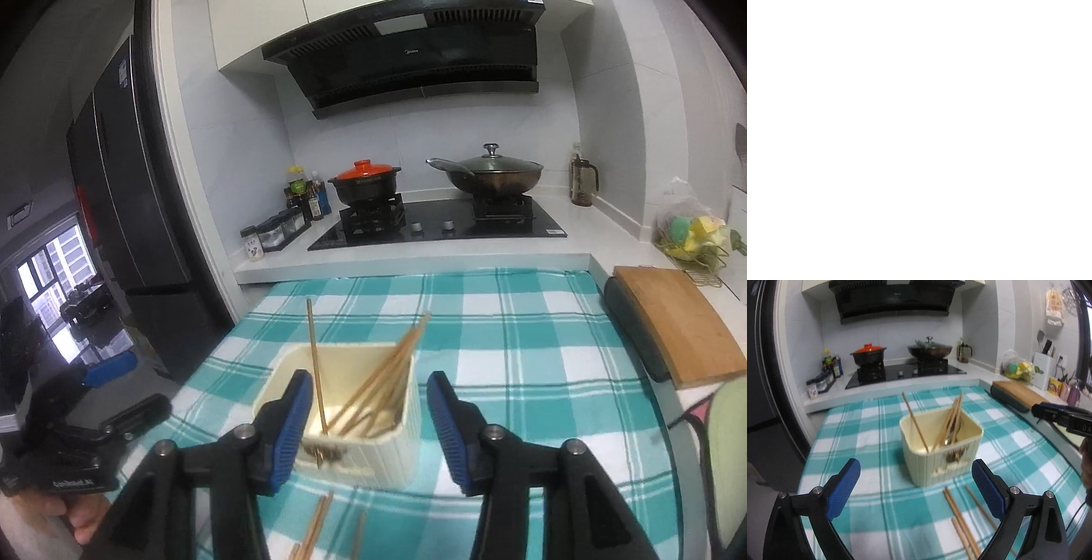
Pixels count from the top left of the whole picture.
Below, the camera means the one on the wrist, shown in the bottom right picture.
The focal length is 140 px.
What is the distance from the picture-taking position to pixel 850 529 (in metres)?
0.204

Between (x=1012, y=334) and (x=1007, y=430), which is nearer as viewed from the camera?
(x=1007, y=430)

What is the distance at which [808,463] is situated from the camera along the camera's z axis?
13.42 inches

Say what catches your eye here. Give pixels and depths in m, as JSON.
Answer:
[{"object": "cream ribbed utensil box", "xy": [940, 452], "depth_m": 0.243}, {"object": "teal checked cloth", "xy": [875, 433], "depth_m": 0.470}]

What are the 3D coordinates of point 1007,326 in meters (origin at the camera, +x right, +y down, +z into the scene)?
(0.627, -0.659, 0.702)

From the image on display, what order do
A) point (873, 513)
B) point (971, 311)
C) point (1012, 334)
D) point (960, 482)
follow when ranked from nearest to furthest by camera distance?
point (873, 513) → point (960, 482) → point (1012, 334) → point (971, 311)

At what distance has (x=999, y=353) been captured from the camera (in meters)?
0.807

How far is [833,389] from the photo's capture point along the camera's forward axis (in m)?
0.728

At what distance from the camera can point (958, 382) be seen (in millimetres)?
761

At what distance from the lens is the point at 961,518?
0.744 ft

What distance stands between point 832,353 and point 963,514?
4.219 ft

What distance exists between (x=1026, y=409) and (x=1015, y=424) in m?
0.087

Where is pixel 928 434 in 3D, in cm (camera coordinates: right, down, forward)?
(2.3, 4.0, 37.3)

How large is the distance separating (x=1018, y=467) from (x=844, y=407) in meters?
0.743

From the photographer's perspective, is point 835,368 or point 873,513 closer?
point 873,513

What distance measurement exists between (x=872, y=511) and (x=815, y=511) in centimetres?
25.4

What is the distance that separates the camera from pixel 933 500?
0.902 ft

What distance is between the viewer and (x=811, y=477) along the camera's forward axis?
0.298 meters
